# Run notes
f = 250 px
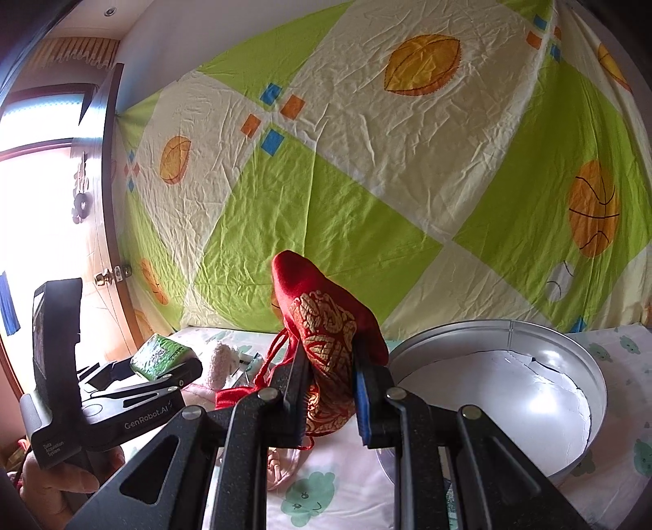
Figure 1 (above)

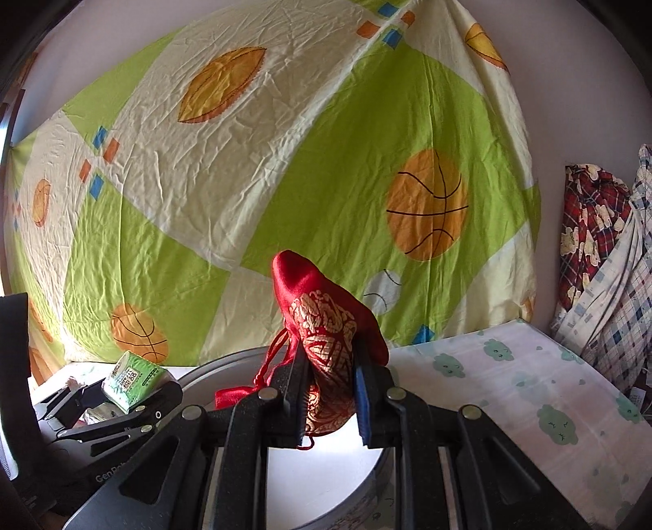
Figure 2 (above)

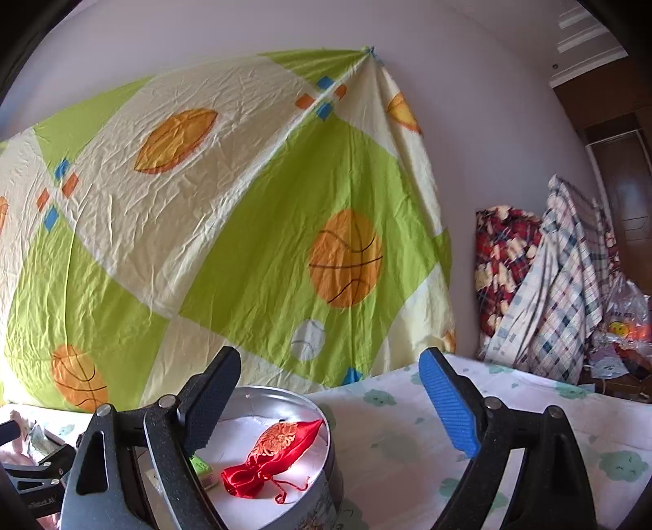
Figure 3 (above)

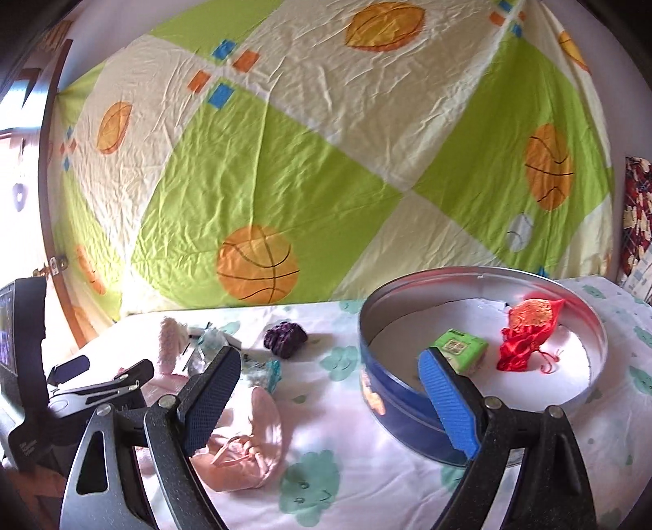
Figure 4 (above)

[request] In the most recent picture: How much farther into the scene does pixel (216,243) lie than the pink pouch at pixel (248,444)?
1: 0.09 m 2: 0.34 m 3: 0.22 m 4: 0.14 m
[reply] 3
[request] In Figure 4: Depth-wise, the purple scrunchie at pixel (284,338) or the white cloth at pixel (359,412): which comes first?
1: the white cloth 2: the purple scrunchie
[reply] 1
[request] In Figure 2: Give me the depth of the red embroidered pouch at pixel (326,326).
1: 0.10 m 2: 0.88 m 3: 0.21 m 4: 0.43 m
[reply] 1
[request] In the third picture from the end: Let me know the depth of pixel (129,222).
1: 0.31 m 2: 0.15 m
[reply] 1
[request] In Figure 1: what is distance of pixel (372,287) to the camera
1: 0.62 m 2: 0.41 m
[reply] 2
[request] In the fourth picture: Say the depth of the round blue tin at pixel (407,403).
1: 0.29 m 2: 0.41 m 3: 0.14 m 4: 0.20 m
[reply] 3
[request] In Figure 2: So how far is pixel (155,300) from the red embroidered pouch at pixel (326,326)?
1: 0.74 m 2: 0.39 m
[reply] 2
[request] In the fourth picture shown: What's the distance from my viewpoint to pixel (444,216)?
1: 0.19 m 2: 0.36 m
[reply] 2
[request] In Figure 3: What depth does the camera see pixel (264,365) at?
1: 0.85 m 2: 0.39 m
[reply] 2
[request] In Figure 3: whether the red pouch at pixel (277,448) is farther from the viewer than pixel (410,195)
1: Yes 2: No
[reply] 2
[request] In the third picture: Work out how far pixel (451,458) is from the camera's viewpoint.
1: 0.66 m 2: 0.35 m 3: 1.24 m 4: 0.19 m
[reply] 4
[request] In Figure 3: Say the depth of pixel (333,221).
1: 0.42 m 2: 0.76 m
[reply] 1
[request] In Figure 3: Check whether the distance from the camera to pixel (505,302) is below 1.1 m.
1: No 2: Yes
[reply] 2
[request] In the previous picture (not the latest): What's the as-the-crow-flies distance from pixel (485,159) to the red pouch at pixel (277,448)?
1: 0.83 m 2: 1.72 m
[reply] 1
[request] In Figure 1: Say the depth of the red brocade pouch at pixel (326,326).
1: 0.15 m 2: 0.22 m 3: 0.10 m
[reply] 3
